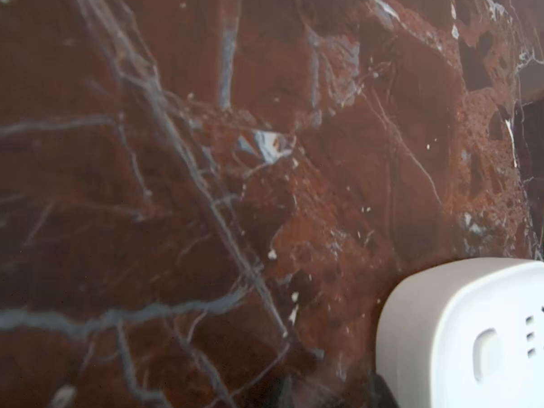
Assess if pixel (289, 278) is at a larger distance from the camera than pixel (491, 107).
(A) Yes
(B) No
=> B
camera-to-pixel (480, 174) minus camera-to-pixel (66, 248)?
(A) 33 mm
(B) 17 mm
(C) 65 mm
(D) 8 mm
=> C
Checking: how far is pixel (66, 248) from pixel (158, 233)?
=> 19 mm
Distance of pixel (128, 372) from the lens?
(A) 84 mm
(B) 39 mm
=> A
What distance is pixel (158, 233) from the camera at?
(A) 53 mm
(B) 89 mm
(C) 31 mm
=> B
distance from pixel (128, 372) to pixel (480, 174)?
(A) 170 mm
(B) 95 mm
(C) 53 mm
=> A
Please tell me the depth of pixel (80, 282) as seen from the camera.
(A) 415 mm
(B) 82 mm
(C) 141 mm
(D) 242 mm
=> B
